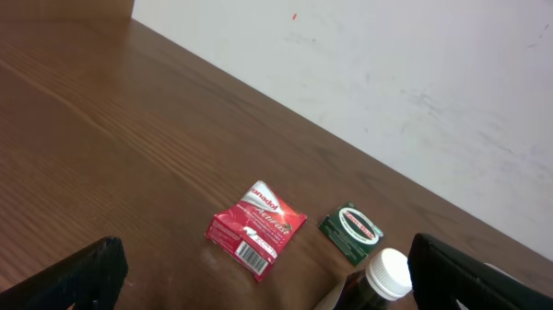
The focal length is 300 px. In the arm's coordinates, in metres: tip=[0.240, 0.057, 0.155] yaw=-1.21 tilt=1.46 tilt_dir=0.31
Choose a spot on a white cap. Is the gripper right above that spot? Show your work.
White cap: pixel (388, 271)
Going straight down, the gripper lands: below the image
Offset right in the image ≈ 0.123 m
Offset up in the image ≈ 0.062 m
Image right, in the arm's axes = (cos(yaw), sin(yaw)) = (cos(-1.21), sin(-1.21)) = (0.353, -0.936)
Image up, in the arm's axes = (-sin(yaw), cos(yaw)) = (0.936, 0.353)
Move = offset right × image right + offset up × image up = 0.123 × (0.353, -0.936) + 0.062 × (0.936, 0.353) = (0.101, -0.093) m
New position = tip + move = (0.240, 0.057) + (0.101, -0.093) = (0.341, -0.036) m
Length of the move = √(0.101² + (-0.093)²) = 0.137 m
Lined up (within 0.02 m)? 0.137 ≥ 0.02, so no
